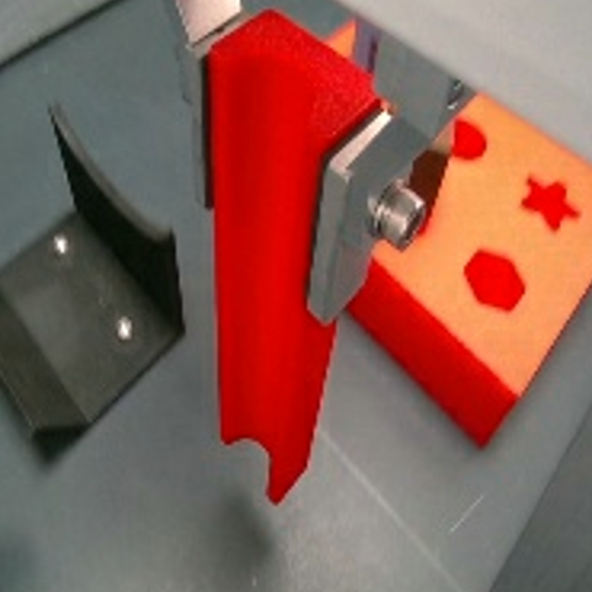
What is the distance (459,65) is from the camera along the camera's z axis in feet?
0.250

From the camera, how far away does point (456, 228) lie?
0.325 metres

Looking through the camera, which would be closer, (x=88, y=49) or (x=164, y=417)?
(x=164, y=417)

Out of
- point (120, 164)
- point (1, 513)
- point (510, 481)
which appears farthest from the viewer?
point (120, 164)

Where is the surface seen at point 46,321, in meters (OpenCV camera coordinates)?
(-0.164, 0.012, 0.313)

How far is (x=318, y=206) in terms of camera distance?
0.432ft

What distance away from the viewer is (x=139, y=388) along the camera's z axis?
0.306 meters

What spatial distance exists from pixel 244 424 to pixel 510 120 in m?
0.275

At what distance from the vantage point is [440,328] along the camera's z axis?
0.960 ft

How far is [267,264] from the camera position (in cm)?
17.2

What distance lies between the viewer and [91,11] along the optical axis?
0.490 m

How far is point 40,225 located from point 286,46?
292mm

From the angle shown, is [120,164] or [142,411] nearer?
[142,411]

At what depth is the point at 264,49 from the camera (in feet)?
0.440

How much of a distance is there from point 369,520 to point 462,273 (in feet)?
0.397

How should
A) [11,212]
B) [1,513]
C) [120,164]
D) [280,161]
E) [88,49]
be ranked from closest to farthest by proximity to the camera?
[280,161], [1,513], [11,212], [120,164], [88,49]

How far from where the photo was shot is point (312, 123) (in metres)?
0.126

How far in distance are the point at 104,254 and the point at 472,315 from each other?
241 mm

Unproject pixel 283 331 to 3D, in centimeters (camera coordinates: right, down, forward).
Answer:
(-0.5, 0.9, 17.1)

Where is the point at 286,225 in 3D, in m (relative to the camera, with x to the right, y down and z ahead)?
(-0.003, -0.016, 0.155)

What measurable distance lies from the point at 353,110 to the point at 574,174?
29.1 cm

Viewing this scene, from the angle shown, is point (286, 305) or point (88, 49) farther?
point (88, 49)

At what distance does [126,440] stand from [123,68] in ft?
0.934
